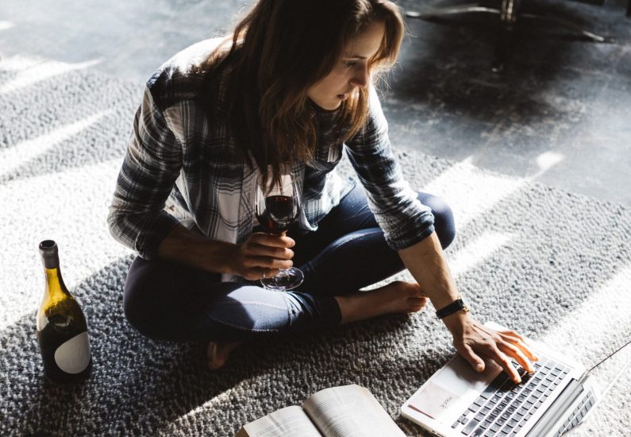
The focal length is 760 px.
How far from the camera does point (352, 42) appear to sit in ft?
3.43

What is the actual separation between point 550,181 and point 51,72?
151 centimetres

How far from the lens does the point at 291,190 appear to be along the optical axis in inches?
47.0

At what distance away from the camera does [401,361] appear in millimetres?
1443

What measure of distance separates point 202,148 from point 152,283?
0.24 meters

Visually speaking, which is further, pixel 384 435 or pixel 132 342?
pixel 132 342

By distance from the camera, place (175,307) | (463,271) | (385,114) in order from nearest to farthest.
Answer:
(175,307) < (463,271) < (385,114)

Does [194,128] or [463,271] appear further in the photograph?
[463,271]

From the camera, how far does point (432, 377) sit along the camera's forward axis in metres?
1.35

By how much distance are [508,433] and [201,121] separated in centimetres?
69

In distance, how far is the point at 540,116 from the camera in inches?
88.7

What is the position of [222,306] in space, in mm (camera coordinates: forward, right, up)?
(1326, -161, -152)

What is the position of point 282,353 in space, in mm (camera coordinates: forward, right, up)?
(1447, -63, -256)

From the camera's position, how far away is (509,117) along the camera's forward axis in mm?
2242

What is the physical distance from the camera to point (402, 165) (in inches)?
78.3

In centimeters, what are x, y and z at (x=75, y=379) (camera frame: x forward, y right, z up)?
(137, -43, -29)

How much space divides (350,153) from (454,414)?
0.48m

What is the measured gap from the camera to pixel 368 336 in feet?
4.89

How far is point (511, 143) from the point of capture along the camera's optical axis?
2.12 meters

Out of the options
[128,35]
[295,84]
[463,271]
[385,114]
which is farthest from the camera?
[128,35]

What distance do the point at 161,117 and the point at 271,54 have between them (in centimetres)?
22

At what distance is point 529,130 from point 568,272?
648 millimetres

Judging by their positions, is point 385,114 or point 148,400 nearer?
point 148,400
